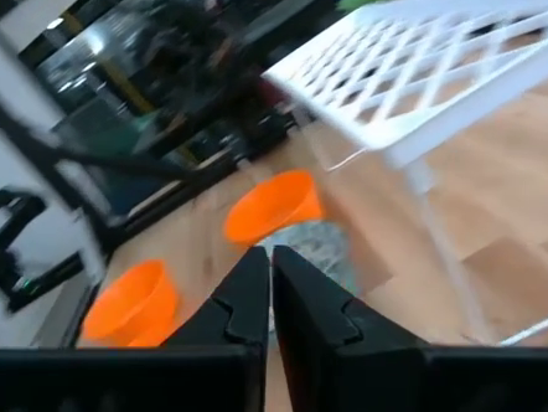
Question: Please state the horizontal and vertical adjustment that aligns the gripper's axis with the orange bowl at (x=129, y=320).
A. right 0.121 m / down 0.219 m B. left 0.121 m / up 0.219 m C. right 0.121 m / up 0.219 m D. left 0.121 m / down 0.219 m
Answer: D.

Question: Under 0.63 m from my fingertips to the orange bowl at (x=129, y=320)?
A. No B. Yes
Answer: B.

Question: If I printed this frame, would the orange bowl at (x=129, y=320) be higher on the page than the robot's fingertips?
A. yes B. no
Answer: B.

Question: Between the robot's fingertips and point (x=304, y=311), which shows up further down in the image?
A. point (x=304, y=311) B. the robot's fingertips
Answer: A.

